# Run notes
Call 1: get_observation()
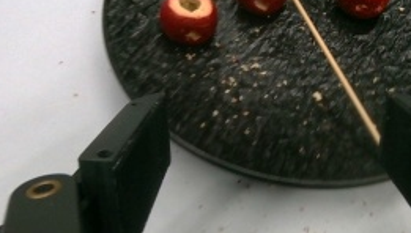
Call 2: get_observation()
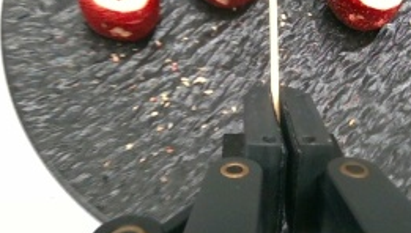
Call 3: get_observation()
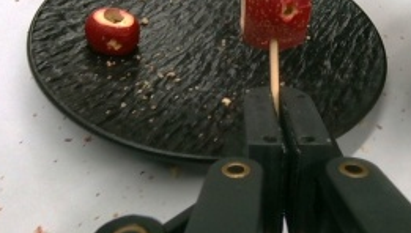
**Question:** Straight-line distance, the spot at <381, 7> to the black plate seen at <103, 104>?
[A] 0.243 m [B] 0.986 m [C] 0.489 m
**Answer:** [A]

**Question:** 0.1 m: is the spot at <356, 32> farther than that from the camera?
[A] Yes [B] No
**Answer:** [A]

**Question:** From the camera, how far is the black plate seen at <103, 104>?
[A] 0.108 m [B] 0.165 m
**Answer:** [B]

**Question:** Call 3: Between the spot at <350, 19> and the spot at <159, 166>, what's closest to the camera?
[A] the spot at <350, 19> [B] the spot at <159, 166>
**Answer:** [B]

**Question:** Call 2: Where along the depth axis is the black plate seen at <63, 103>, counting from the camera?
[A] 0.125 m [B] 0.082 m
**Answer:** [A]

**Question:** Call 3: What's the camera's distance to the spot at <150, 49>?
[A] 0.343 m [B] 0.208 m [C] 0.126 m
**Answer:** [B]

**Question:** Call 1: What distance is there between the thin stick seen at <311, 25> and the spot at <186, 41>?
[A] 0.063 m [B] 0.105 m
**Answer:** [A]

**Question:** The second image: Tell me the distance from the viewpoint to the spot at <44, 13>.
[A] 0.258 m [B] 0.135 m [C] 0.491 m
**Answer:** [B]

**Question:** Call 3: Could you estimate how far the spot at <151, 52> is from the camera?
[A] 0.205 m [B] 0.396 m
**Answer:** [A]

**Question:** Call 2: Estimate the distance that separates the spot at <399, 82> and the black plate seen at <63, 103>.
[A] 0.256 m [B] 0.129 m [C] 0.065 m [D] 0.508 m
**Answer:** [B]

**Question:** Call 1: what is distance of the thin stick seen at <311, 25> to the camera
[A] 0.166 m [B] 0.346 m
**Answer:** [A]

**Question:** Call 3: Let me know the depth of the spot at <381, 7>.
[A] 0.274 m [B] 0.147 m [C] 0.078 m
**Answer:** [A]

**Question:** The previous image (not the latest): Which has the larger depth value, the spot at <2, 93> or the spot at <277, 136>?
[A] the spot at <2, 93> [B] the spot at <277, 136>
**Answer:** [A]

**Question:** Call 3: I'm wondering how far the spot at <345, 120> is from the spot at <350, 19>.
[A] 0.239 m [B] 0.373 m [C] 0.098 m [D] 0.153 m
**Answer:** [C]

